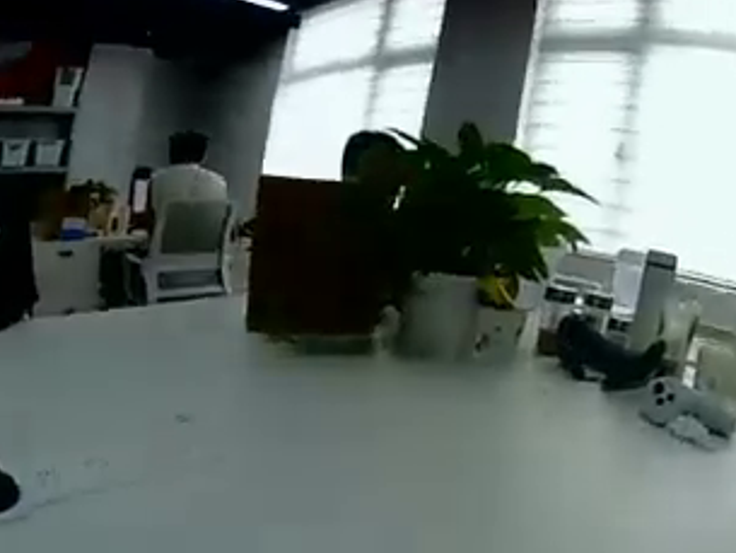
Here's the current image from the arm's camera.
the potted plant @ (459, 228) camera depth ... 739mm
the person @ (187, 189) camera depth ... 2486mm
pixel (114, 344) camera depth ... 680mm
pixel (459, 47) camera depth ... 2749mm
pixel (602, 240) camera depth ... 2210mm
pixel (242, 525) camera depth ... 301mm
